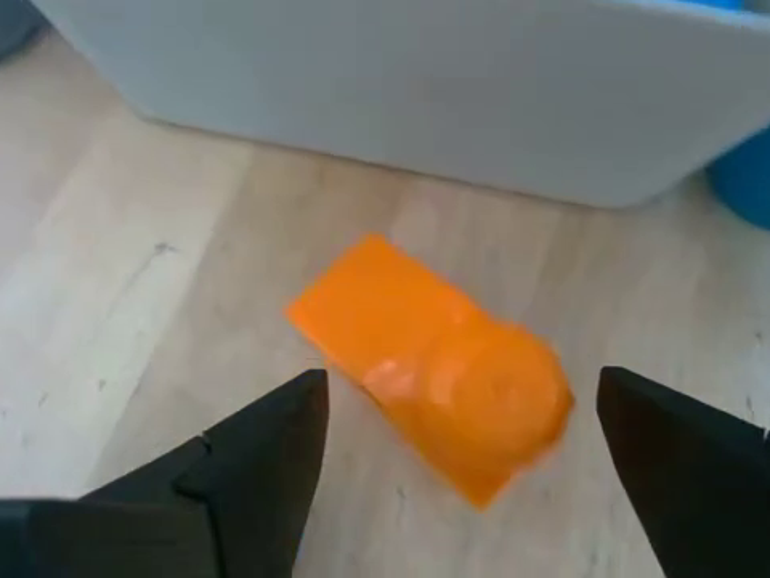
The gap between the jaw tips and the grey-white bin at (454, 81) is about 63 millimetres.
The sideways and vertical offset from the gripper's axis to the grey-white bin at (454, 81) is 1 millimetre left and 60 millimetres up.
